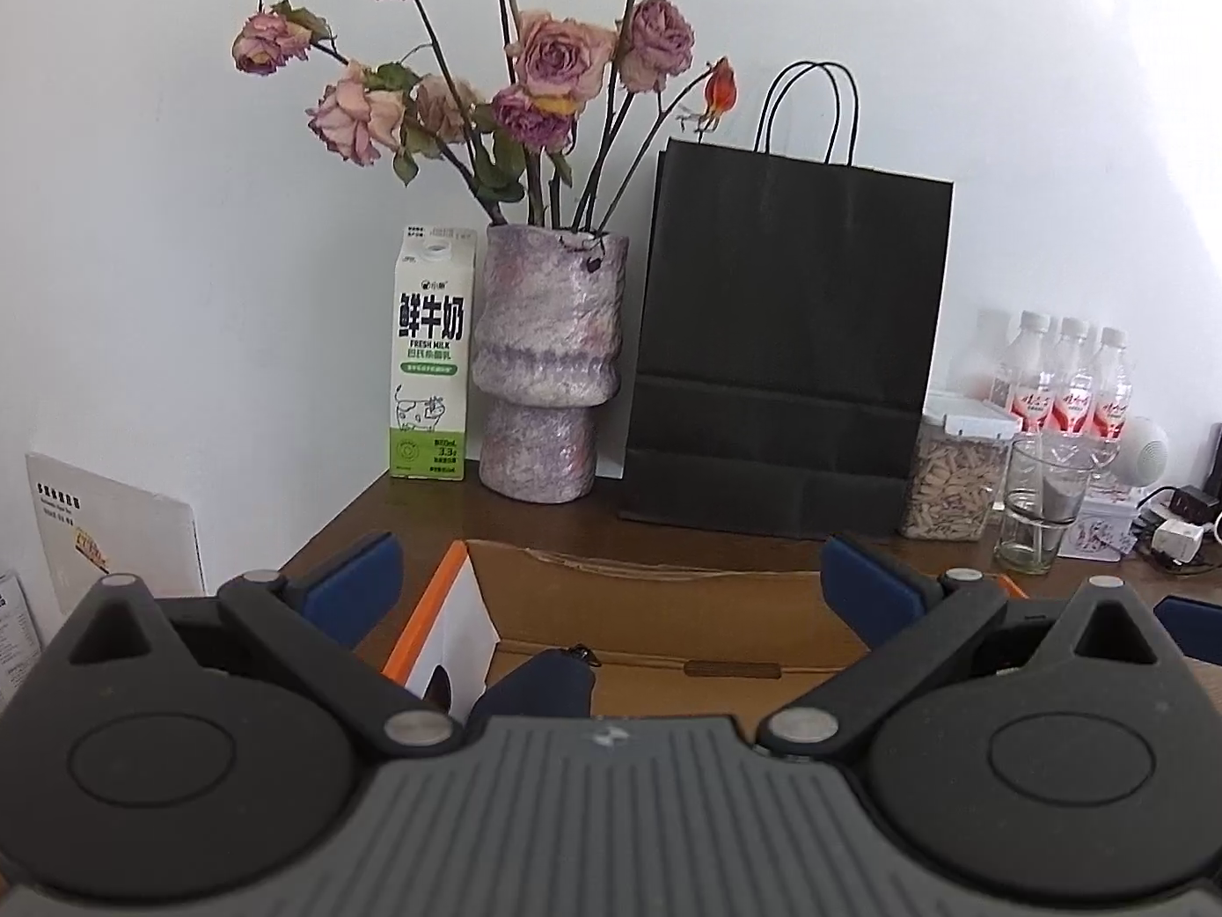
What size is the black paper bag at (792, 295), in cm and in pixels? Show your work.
Physical span ≈ 32.5 cm
Edge pixels: (764, 535), (808, 161)
Apparent span = √((808 − 764)² + (535 − 161)²) = 377 px
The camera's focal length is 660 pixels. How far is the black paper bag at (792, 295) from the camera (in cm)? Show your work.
Distance from the camera = focal length × physical span / apparent span = 660 × 32.5 / 377 = 56.9 cm
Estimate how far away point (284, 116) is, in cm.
63.2
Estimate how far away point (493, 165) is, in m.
0.534
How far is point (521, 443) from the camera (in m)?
0.571
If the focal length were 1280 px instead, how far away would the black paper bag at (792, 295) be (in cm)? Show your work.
Distance from the camera = focal length × physical span / apparent span = 1280 × 32.5 / 377 = 110.3 cm
